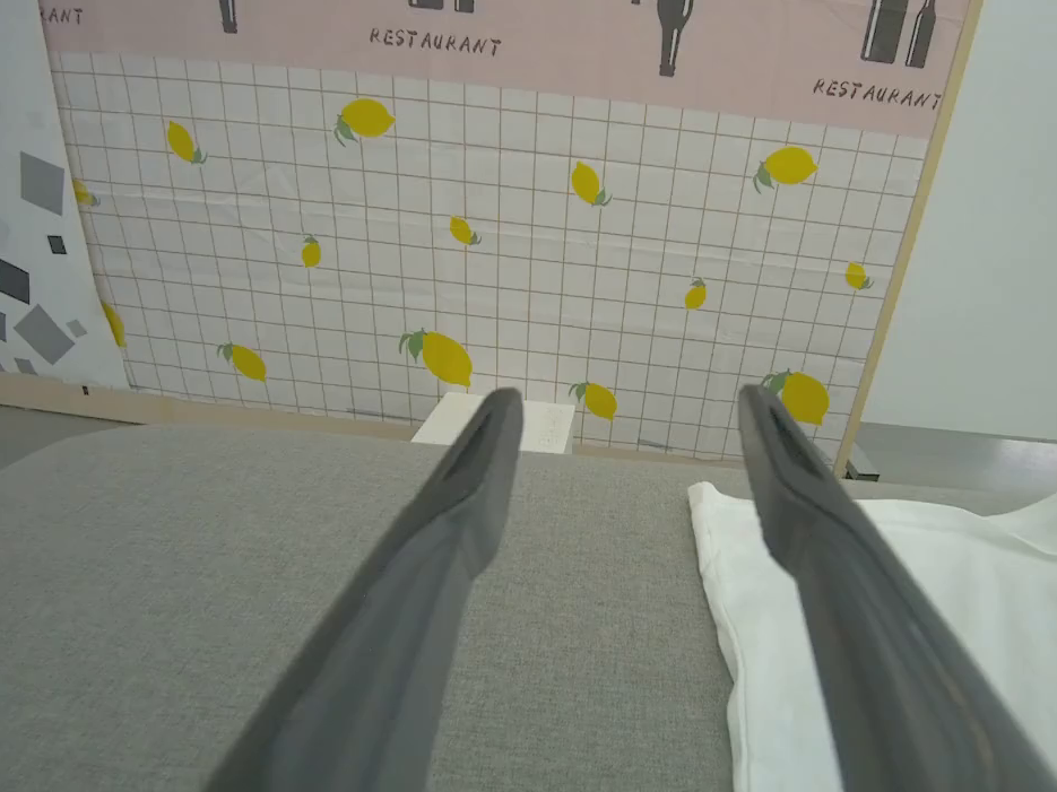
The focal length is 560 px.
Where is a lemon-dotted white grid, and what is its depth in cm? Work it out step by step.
Pixel: (554, 298)
Endpoints: (85, 214), (881, 304)
Size in pixels = √((881 - 85)² + (304 - 214)²) = 801 px
True size ≈ 126.1 cm
Distance from the camera = focal length × true size / size in pixels = 560 × 126.1 / 801 = 88.2 cm
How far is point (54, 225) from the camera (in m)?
0.862
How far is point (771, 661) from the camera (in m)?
0.252
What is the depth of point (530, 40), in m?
0.734
